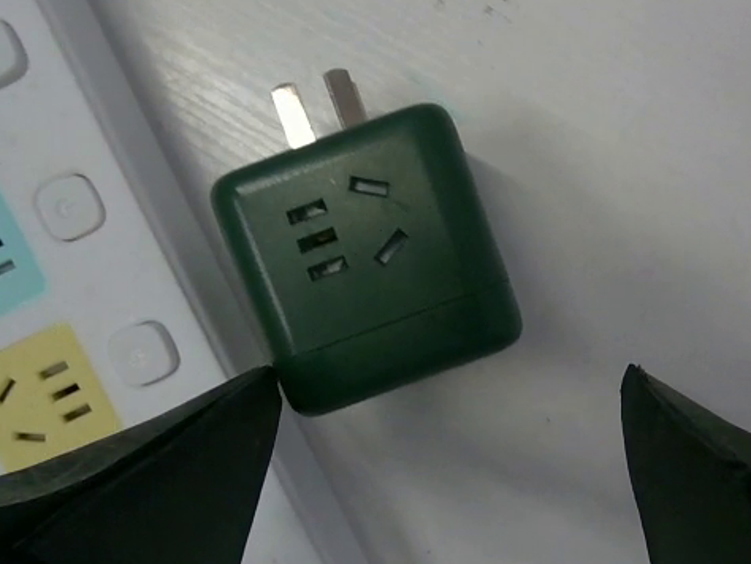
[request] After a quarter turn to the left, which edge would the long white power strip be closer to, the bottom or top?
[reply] bottom
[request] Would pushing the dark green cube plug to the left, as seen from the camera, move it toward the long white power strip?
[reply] yes
